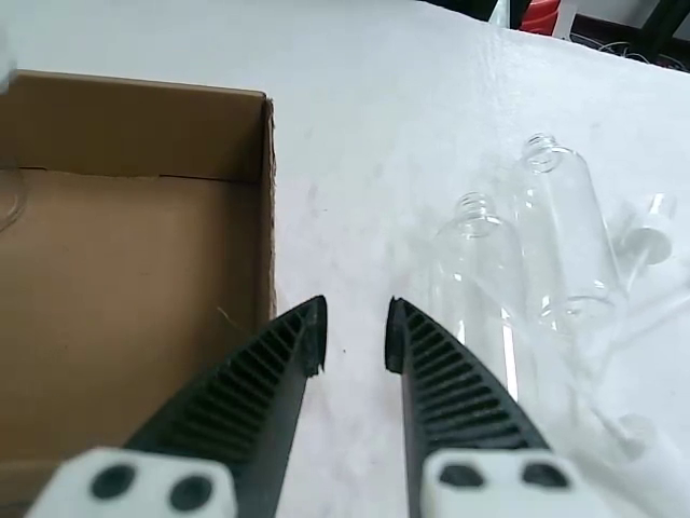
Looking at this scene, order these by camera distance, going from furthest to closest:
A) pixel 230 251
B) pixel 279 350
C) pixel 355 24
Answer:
pixel 355 24 → pixel 230 251 → pixel 279 350

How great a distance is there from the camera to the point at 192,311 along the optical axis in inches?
8.46

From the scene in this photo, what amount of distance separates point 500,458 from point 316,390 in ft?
0.447

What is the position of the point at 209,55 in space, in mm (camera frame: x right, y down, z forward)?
(-101, -142, 341)

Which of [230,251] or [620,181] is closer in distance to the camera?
[230,251]

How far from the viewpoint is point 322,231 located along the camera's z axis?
0.849 feet

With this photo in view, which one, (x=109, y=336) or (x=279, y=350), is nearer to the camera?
(x=279, y=350)

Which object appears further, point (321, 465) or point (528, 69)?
point (528, 69)

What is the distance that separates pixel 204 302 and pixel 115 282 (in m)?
0.040

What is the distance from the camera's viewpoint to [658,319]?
26.5cm

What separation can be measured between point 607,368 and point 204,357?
19.0cm

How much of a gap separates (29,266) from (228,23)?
0.818ft

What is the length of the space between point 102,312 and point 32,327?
2.6cm

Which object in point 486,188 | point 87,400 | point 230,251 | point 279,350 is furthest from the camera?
point 486,188

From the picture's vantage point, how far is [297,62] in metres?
0.359

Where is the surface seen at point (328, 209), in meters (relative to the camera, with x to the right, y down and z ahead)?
(-0.014, -0.028, 0.270)

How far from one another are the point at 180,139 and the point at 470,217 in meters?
0.165

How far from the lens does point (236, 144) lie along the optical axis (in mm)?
239

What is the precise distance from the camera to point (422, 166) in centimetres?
30.9

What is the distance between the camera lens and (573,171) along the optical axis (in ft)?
1.109

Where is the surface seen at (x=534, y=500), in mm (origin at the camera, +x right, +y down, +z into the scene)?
(25, 33, 67)

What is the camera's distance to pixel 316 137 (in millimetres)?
307

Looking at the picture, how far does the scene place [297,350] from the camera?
0.387 ft
